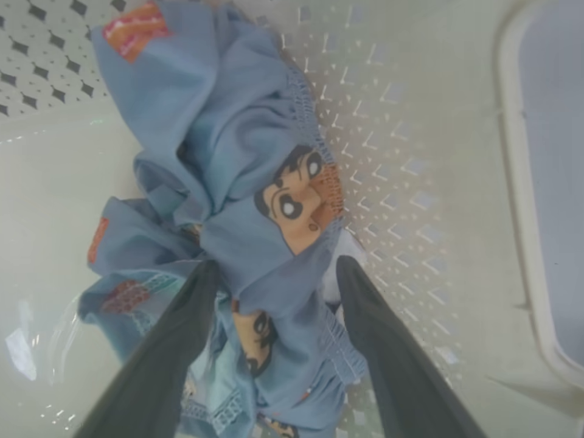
As the crow flies, the point at (x=156, y=232) to the basket near (x=517, y=183) is 11.8 cm.
Out of the point at (x=156, y=232) and the basket near (x=517, y=183), the one further from the camera is the point at (x=156, y=232).
In terms of distance to the camera, between the point at (x=360, y=230) and the point at (x=190, y=83) the larger belongs to the point at (x=360, y=230).
The point at (x=190, y=83) lies at a distance from the point at (x=360, y=230) of about 10.3 cm.
Seen from the camera, the point at (x=316, y=373) lies at a depth of 10.7 cm.
